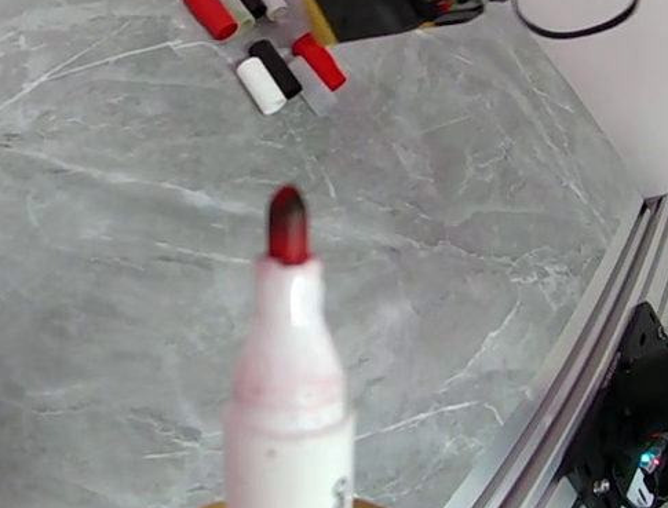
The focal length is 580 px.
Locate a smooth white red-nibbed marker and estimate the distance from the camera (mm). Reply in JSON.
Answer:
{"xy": [288, 452], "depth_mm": 72}

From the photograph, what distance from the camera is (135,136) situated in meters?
0.270

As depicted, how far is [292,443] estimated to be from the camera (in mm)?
72

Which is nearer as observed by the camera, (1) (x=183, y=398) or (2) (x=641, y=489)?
(1) (x=183, y=398)

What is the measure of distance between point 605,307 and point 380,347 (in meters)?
0.233

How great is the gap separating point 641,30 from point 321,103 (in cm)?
41.8

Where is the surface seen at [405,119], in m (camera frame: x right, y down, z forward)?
(0.049, -0.090, 0.379)

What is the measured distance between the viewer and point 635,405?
1.184ft

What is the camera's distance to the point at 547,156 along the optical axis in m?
0.459

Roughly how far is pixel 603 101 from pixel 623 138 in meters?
0.049

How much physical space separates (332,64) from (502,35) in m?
0.244

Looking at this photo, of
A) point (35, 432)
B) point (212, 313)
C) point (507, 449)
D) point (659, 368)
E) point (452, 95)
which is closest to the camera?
point (35, 432)

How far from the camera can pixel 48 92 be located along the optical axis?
0.253 meters

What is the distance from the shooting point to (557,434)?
344 mm

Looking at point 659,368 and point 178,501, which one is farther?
point 659,368

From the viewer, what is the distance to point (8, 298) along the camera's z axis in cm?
21.1

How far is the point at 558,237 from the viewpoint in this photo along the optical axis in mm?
423

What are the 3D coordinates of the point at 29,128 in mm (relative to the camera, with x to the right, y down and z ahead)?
(-144, -59, 242)
